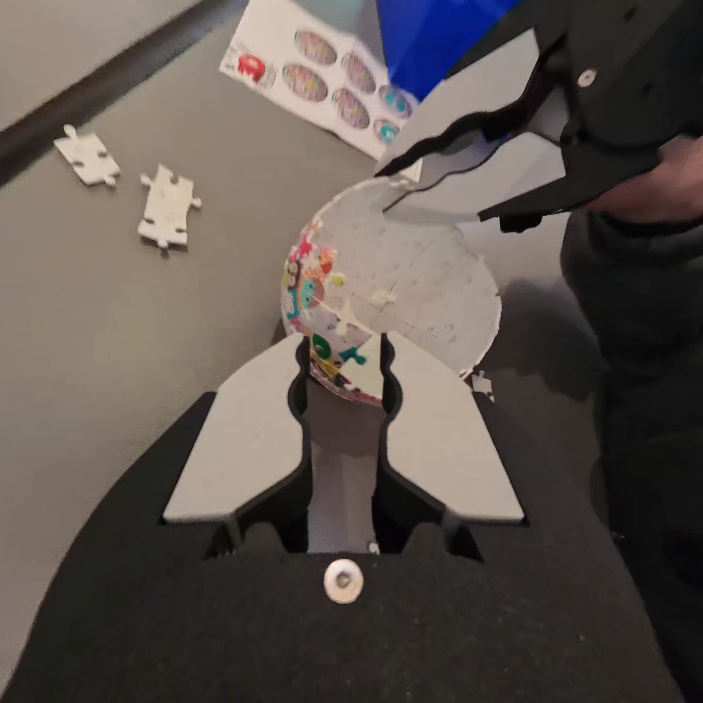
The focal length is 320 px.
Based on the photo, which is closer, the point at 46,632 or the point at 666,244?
the point at 46,632

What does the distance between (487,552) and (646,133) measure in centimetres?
18.0

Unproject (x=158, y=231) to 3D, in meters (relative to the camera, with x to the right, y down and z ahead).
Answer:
(-0.127, -0.078, 0.210)

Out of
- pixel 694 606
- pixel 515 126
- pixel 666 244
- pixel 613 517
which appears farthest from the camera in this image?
pixel 613 517

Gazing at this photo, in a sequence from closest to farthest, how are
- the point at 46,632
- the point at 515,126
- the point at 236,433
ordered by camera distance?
the point at 46,632, the point at 236,433, the point at 515,126

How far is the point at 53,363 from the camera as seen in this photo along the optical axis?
0.170 meters

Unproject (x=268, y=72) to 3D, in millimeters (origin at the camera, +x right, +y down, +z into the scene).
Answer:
(-78, -259, 303)

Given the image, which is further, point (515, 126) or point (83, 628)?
point (515, 126)

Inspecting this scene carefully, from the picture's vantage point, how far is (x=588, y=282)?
0.941 feet

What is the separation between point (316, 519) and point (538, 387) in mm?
277

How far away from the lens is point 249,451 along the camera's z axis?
7.4cm

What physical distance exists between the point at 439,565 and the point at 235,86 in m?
0.368

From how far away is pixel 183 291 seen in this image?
0.212m

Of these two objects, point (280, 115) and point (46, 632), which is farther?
point (280, 115)

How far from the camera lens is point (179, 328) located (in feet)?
0.671

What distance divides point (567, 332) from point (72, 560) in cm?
48.1

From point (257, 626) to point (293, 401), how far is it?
5.5 cm

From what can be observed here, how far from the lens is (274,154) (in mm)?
279

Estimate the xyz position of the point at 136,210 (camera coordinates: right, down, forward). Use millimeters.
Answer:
(-144, -94, 214)

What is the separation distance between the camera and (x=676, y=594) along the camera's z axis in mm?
263

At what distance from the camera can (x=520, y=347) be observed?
356 millimetres

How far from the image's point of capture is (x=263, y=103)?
0.290 m
